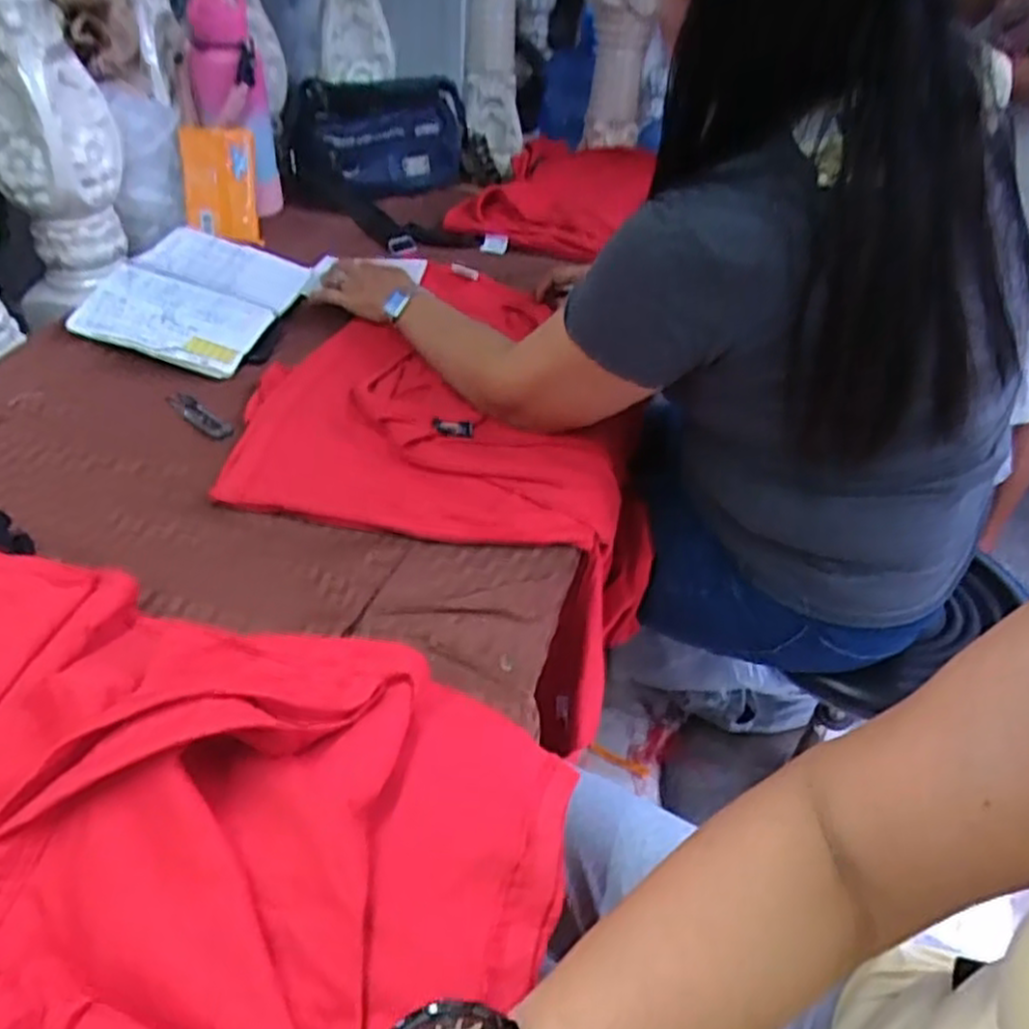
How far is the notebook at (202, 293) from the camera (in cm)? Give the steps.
Edge pixels: (65, 323), (310, 271)
True size ≈ 28.9 cm
Size in pixels = sqrt((310 - 65)^2 + (323 - 271)^2) = 250 px
Focal length ≈ 770 px
Depth = focal length * true size / size in pixels = 770 * 28.9 / 250 = 89.0 cm
